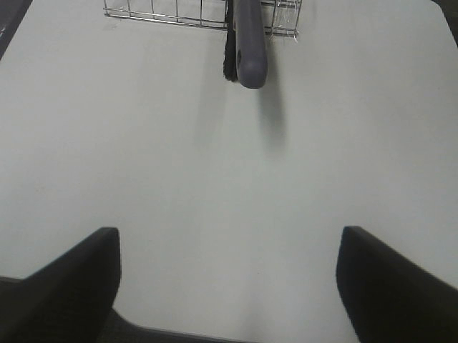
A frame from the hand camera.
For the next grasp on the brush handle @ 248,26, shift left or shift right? right
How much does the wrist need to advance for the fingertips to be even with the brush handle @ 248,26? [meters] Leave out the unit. 0.247
